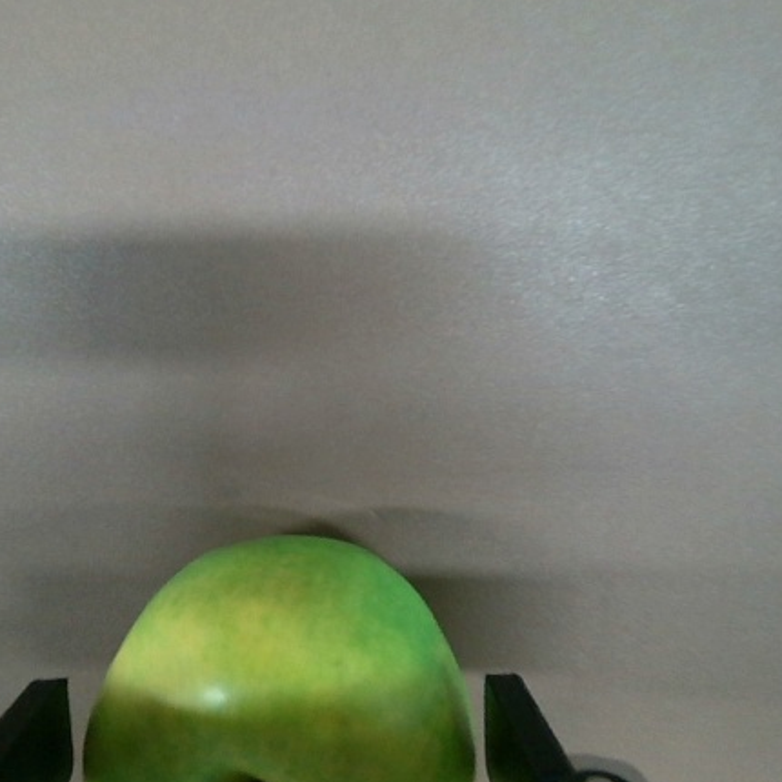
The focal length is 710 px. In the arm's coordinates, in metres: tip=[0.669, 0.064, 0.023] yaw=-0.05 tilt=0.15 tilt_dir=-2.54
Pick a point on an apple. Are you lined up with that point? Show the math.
Apple: pixel (280, 713)
Spot straight below the gripper: (278, 690)
Error right in the picture ≈ 0.008 m
Error up in the picture ≈ 0.019 m, ignoring height (the point only appears below the landing spot because of the viewpoint)
Picture right, in the arm's axes = (cos(yaw), sin(yaw)) = (cos(-0.05), sin(-0.05)) = (0.999, -0.050)
Picture up, in the arm's axes = (-sin(yaw), cos(yaw)) = (0.050, 0.999)
Move = error right × picture right + error up × picture up = 0.008 × (0.999, -0.050) + 0.019 × (0.050, 0.999) = (0.009, 0.019) m
Goal = tip + move = (0.669, 0.064) + (0.009, 0.019) = (0.678, 0.083) m
Distance to move = √(0.009² + 0.019²) = 0.021 m
Lined up (within 0.02 m)? 0.021 ≥ 0.02, so no
